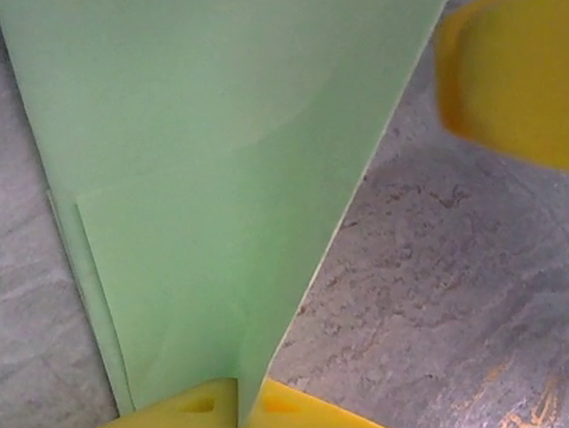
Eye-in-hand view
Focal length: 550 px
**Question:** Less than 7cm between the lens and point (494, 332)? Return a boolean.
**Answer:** false

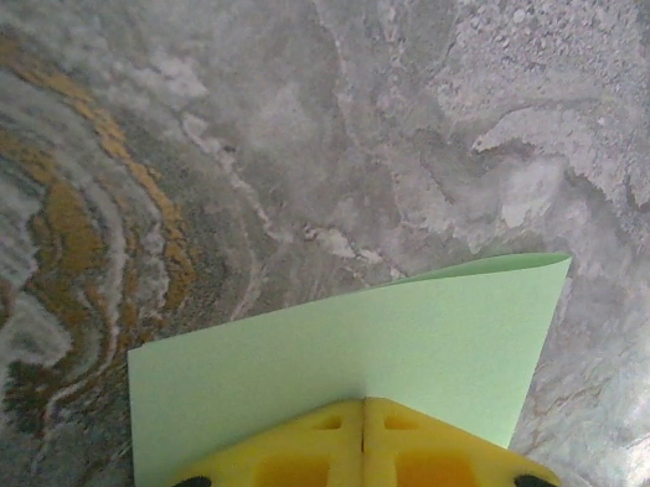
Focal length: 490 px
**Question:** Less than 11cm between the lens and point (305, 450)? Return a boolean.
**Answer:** true

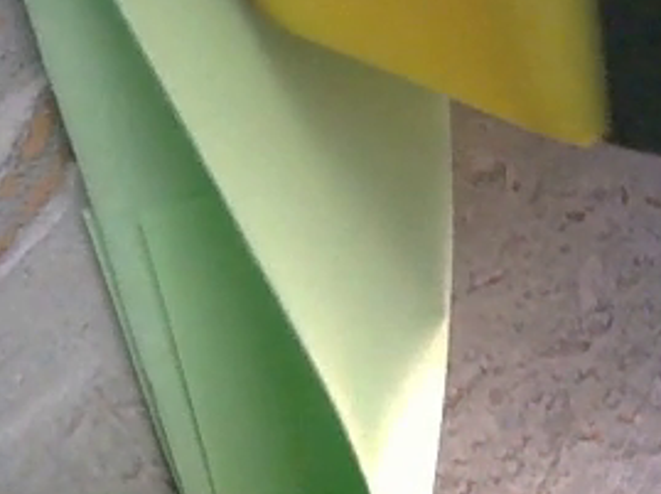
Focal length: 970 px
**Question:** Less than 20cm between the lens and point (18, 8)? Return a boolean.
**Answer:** true

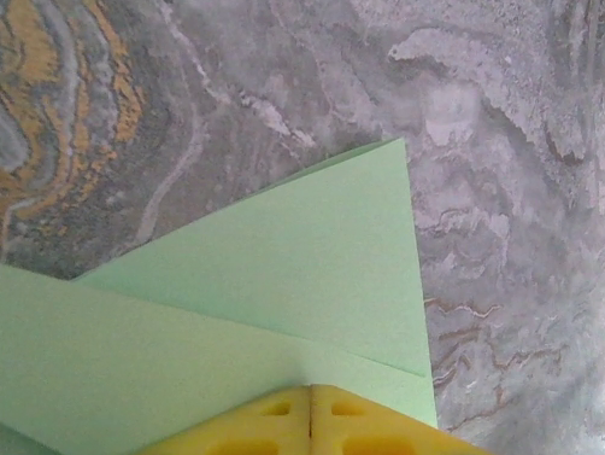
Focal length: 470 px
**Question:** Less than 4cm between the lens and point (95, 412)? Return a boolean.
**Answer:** false

